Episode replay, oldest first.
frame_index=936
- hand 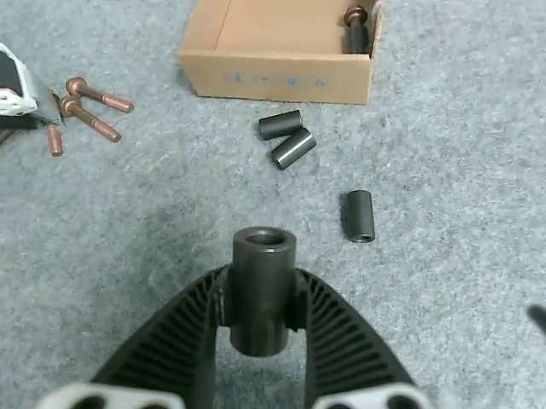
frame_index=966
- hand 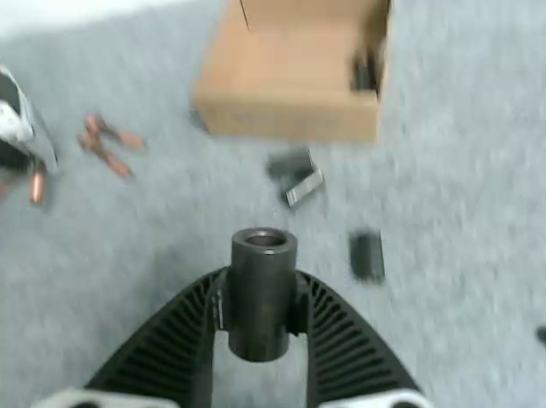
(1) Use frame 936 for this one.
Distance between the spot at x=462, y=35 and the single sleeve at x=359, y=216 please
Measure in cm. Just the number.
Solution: 19.0
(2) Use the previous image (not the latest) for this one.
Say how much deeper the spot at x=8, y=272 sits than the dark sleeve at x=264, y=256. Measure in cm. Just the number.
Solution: 20.9
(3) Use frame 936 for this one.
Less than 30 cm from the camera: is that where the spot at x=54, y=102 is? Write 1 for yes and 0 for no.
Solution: 0
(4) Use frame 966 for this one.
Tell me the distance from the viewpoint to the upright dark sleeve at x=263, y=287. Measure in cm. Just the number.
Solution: 11.2
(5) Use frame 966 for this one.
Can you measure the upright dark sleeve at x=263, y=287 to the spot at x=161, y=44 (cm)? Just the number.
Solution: 41.4
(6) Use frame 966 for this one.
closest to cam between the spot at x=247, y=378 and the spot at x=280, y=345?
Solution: spot at x=280, y=345
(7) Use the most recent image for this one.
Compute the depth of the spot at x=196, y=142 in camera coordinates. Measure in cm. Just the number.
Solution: 37.5
